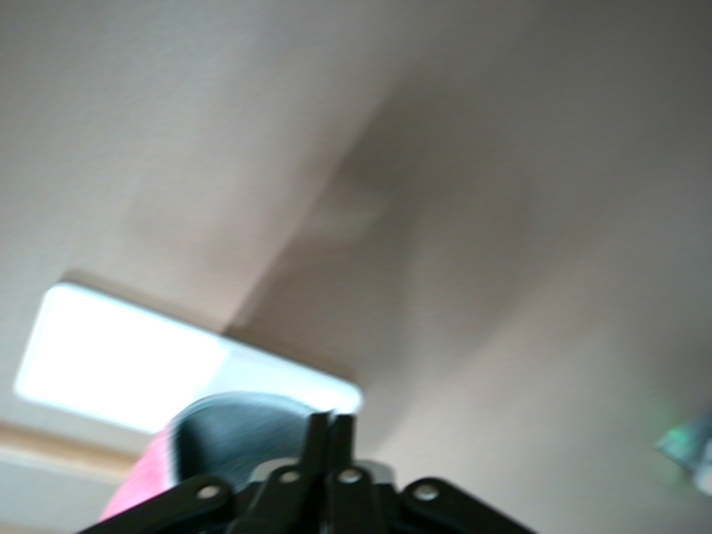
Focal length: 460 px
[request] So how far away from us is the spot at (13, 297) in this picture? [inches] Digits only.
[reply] 12.1
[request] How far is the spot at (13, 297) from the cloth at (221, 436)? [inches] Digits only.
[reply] 8.2
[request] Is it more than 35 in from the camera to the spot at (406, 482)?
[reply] no
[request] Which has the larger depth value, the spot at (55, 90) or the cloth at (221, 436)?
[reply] spot at (55, 90)
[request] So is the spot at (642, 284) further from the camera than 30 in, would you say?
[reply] no
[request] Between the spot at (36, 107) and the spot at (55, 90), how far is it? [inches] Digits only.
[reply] 0.6
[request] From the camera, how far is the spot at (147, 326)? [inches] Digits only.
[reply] 12.9
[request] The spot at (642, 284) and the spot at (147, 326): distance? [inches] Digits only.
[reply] 15.0
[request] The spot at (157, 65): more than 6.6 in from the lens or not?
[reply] yes
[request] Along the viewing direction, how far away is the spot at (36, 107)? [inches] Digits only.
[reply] 10.0
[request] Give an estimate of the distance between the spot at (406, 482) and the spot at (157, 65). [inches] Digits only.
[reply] 16.4
